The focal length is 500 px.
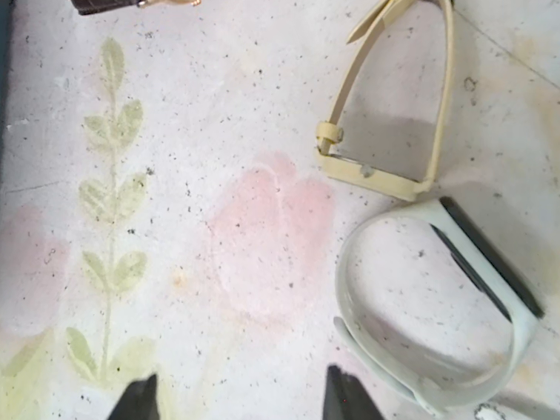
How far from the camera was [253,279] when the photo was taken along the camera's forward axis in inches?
8.76

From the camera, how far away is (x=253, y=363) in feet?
0.744

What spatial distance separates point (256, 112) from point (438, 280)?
0.309 feet

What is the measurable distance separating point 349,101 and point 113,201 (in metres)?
0.123

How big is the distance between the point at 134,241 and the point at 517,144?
168 mm

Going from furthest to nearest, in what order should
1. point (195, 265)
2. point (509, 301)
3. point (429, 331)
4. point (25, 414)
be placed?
point (25, 414) → point (195, 265) → point (429, 331) → point (509, 301)

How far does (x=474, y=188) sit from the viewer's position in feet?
0.628

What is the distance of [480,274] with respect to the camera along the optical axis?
177 millimetres

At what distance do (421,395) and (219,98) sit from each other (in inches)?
5.19

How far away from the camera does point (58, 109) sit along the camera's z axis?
0.807ft

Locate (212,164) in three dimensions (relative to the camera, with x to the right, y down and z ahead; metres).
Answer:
(-0.031, -0.020, 0.223)

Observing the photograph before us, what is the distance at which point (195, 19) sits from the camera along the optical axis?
21.7 centimetres

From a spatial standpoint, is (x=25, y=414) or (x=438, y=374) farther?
(x=25, y=414)

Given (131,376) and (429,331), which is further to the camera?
(131,376)

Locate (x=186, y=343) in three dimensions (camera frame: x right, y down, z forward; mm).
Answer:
(-44, 55, 236)

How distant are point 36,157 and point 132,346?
0.339 feet

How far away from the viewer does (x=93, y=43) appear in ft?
0.772

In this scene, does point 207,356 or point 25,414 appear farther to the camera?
point 25,414

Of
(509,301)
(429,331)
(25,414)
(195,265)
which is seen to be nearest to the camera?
(509,301)

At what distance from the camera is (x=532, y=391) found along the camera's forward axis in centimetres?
19.5

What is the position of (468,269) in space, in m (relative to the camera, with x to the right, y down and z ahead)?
(0.062, 0.017, 0.179)

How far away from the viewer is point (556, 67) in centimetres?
17.8

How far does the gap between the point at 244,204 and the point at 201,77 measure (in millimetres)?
57
